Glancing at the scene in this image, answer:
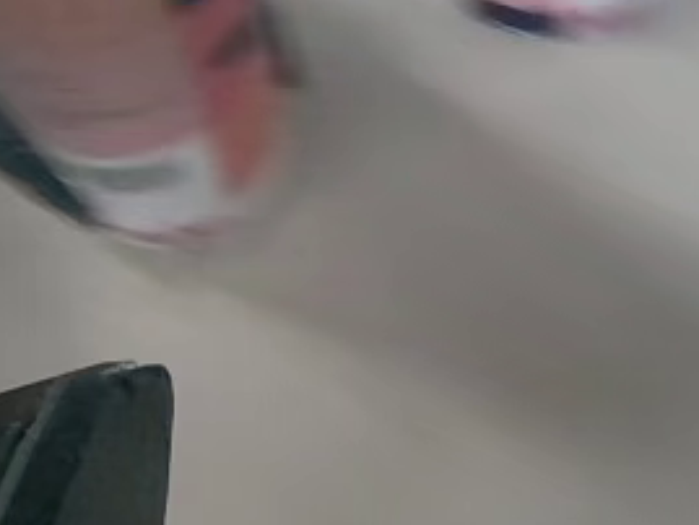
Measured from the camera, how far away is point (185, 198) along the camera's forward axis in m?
0.247

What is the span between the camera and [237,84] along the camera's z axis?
23.4 centimetres

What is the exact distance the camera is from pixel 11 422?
0.076 meters

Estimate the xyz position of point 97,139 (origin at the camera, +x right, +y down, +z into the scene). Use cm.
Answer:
(-5.5, -2.7, 22.7)

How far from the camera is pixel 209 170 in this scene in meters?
0.243

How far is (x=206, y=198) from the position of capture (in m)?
0.250

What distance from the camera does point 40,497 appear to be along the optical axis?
0.225ft

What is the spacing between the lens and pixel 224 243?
0.929ft

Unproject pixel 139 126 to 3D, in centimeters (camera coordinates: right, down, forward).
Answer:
(-4.5, -2.9, 22.4)

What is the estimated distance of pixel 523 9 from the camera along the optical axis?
1.144ft

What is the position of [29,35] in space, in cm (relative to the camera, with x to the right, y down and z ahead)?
(-6.0, -4.3, 19.8)

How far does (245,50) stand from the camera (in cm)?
23.0
